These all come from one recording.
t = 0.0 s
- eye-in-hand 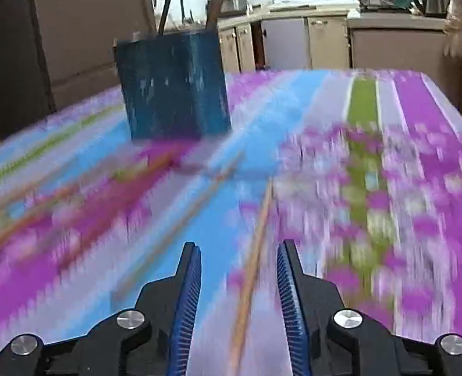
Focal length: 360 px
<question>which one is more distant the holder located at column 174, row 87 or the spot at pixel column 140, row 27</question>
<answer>The spot at pixel column 140, row 27.</answer>
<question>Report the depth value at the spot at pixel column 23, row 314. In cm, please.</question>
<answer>20.1 centimetres.</answer>
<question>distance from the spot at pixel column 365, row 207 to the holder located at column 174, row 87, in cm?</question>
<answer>27.1 centimetres.</answer>
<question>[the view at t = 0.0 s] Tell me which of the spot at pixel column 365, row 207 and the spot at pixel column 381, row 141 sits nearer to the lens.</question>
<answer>The spot at pixel column 365, row 207.</answer>
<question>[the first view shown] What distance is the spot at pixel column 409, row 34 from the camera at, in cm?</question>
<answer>130.3 centimetres.</answer>
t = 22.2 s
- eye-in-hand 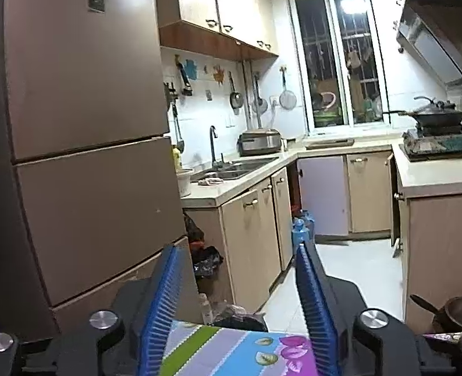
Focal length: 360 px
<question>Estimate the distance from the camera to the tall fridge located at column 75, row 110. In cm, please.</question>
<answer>80.8 centimetres.</answer>
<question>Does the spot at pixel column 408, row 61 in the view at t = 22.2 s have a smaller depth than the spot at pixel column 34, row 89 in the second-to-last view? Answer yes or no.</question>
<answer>No.</answer>
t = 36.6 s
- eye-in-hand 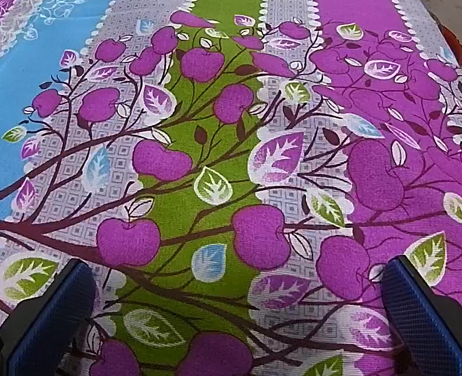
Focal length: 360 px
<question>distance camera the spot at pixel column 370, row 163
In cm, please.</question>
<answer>13.4 centimetres.</answer>
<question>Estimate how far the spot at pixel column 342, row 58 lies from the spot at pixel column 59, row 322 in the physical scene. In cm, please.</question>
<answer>17.0 centimetres.</answer>
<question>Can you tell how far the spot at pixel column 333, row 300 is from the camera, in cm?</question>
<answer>10.8 centimetres.</answer>
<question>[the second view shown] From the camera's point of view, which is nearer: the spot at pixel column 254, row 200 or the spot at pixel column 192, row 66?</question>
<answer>The spot at pixel column 254, row 200.</answer>
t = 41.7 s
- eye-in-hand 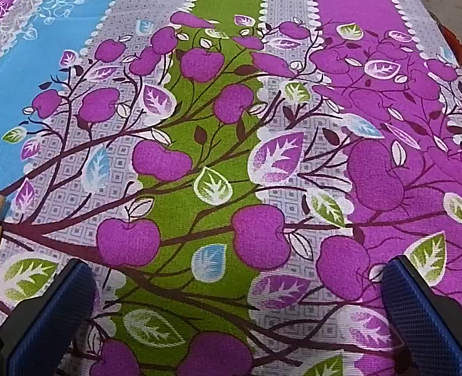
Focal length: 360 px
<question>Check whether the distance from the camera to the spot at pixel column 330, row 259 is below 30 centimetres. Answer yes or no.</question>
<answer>Yes.</answer>
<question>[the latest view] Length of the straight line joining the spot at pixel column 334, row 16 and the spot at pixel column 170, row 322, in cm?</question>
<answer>18.9 centimetres.</answer>
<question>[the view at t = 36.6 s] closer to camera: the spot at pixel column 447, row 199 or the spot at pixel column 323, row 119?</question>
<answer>The spot at pixel column 447, row 199.</answer>
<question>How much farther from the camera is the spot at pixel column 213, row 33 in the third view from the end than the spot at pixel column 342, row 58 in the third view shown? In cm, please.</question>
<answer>184.6 centimetres.</answer>
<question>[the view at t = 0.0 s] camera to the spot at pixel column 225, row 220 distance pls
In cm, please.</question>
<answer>27.8 centimetres.</answer>
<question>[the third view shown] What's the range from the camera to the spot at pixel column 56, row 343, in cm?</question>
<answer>8.3 centimetres.</answer>
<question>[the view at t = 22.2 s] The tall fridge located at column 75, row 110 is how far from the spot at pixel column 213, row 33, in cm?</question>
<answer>144.3 centimetres.</answer>
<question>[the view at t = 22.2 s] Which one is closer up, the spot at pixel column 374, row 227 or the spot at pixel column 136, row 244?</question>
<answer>The spot at pixel column 136, row 244.</answer>
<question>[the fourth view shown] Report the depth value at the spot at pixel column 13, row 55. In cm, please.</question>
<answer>18.7 centimetres.</answer>
